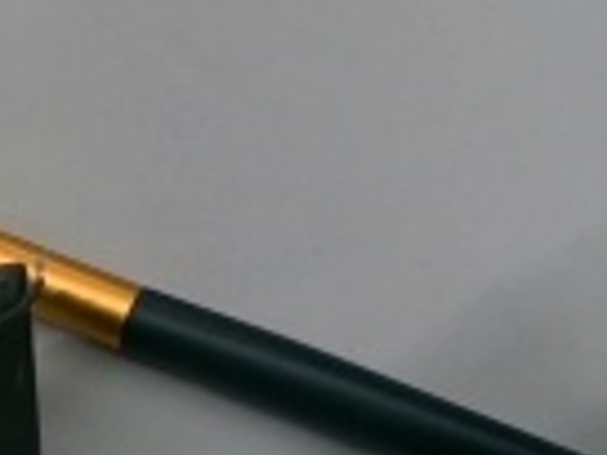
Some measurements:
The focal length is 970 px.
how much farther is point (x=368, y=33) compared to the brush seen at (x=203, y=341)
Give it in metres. roughly 0.031 m
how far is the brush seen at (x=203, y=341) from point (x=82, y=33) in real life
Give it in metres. roughly 0.050 m
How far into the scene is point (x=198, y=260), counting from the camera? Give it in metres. roughly 0.115 m
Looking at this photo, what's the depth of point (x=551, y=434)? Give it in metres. roughly 0.110 m
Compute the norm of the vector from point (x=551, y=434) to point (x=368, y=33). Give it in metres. roughly 0.059 m
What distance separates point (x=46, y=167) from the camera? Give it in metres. roughly 0.119 m
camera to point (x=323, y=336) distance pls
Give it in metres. roughly 0.113 m
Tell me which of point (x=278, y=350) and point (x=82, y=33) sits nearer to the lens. point (x=278, y=350)
